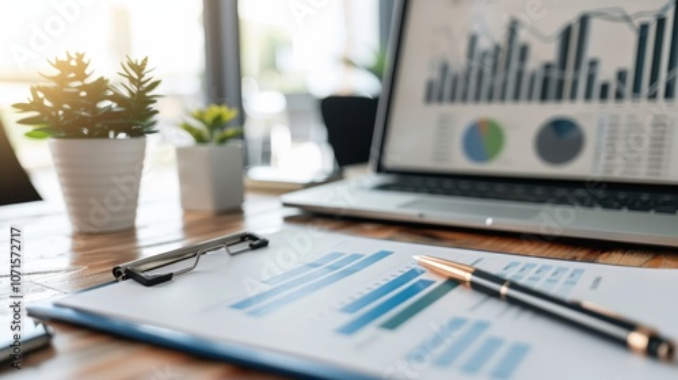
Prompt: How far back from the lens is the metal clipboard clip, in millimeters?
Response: 594

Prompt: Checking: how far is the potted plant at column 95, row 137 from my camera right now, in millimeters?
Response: 712

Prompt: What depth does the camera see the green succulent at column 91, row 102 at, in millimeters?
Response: 706

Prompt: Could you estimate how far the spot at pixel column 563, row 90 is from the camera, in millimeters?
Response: 853

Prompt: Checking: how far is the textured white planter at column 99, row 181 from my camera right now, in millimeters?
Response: 714

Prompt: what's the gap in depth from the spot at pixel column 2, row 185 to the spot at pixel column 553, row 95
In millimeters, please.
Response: 235

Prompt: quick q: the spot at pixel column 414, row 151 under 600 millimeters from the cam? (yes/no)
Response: no

